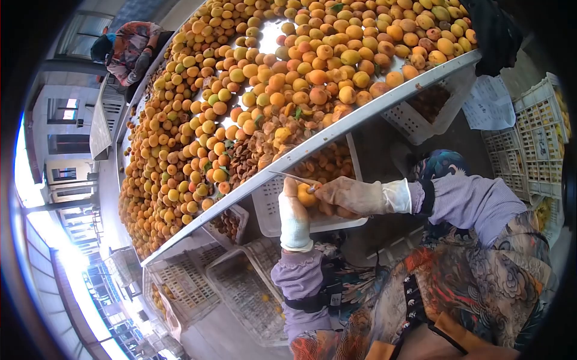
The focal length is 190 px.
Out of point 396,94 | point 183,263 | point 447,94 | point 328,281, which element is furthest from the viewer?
point 183,263

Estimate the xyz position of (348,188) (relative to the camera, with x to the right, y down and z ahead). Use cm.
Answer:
(8.1, 0.6, 27.8)

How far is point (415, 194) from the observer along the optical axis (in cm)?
24.1

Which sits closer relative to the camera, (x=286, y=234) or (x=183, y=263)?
(x=286, y=234)

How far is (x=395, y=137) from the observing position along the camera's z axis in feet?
2.21

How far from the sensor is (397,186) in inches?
10.11

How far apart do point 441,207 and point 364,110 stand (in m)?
0.22

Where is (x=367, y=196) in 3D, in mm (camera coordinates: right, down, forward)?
(107, 18, 265)

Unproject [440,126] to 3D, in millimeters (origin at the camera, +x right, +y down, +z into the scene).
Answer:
(424, -170, 398)

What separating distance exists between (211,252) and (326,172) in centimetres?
79.5

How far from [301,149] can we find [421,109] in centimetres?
55.7

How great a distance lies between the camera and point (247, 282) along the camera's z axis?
0.90m

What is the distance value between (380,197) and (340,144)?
1.577ft

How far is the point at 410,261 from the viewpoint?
0.974ft

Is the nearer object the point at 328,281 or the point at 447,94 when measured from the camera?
the point at 328,281

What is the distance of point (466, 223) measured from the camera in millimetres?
201

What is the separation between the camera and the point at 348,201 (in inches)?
10.61

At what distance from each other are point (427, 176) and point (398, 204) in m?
0.14

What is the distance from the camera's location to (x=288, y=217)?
0.986 feet

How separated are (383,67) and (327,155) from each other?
17.67 inches

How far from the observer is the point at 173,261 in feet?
2.37

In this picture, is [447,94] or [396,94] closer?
[396,94]

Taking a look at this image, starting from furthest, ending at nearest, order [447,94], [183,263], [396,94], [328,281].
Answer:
1. [183,263]
2. [447,94]
3. [328,281]
4. [396,94]
